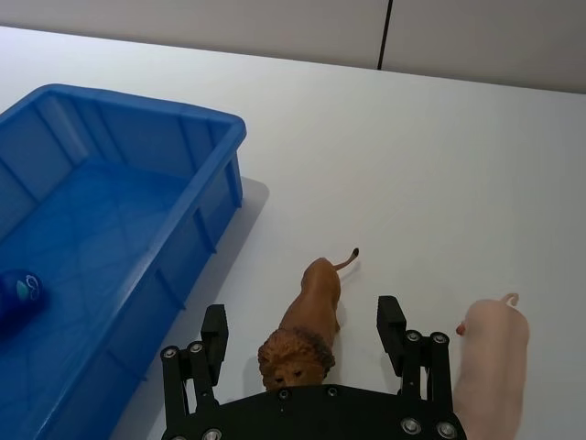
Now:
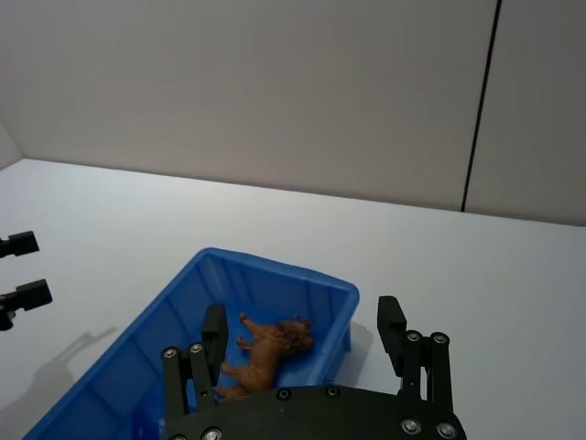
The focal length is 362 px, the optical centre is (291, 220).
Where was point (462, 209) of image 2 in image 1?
[379, 67]
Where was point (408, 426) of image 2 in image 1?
on the gripper
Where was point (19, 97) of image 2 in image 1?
out of view
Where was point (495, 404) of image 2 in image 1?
[395, 248]
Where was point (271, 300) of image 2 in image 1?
[143, 152]
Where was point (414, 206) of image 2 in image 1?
[326, 65]
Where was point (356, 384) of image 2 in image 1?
[245, 240]
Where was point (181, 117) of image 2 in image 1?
out of view
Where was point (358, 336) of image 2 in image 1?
[252, 193]
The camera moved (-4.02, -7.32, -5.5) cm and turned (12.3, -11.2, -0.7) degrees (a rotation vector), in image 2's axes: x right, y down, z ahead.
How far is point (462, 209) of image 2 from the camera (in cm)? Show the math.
In image 1: (379, 67)
Lens distortion: small
Without the rotation = (379, 67) rotated by (-12.3, 11.2, 0.7) degrees = (452, 147)
Parallax in y = 147 - 209 = -62 px
Pixels from centre = 147 - 220 = -73 px
Depth = (focal length * move down - pixels from centre * move ahead) / parallax = (362 * (-7.32) - (-73) * (-5.5)) / (-62) = (-2649.84 - 401.5) / (-62) = -3051.34 / (-62) = 49.2 cm
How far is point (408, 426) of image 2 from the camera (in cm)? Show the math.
In image 1: it moves with the camera, so can't triangulate
Depth by eye: about 9.9 cm
